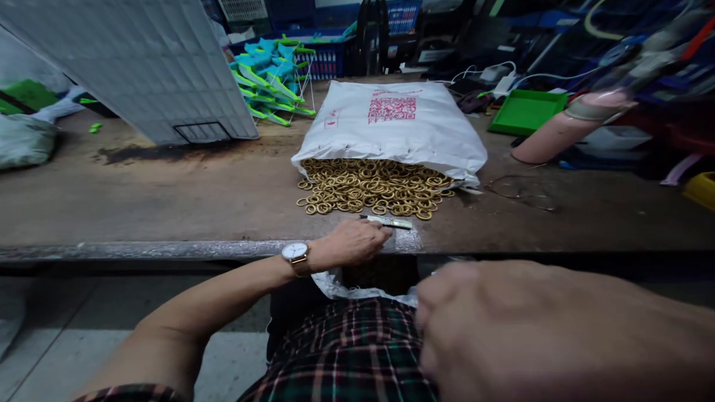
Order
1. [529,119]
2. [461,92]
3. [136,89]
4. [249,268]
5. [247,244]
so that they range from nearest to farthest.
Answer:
1. [249,268]
2. [247,244]
3. [136,89]
4. [529,119]
5. [461,92]

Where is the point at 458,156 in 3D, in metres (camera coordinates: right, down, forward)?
(0.222, -0.135, 0.466)

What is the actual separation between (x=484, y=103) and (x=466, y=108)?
5.5 cm

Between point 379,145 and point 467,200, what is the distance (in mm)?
256

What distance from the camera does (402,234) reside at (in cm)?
38.7

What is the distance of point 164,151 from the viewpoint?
0.54m

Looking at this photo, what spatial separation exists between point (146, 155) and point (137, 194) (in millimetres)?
259

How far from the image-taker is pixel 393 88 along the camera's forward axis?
84.4 centimetres

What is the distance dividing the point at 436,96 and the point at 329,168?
0.65 meters

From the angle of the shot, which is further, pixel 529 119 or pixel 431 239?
pixel 529 119

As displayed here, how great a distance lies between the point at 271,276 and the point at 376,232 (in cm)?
14.8

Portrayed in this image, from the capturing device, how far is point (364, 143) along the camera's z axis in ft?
1.36

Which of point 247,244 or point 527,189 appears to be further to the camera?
point 527,189

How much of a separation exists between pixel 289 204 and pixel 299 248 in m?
0.23

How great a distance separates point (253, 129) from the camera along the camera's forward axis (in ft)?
1.83

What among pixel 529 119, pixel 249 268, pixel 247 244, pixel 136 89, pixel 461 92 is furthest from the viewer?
pixel 461 92

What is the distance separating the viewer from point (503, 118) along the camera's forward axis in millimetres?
651

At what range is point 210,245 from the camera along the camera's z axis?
13.19 inches

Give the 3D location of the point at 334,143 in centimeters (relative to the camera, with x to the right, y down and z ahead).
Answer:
(-5.4, -16.7, 40.3)

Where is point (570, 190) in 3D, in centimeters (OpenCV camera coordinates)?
(47.5, -3.0, 50.9)

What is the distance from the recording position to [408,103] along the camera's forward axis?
61.2cm

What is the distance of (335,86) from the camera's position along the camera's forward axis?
2.749 ft
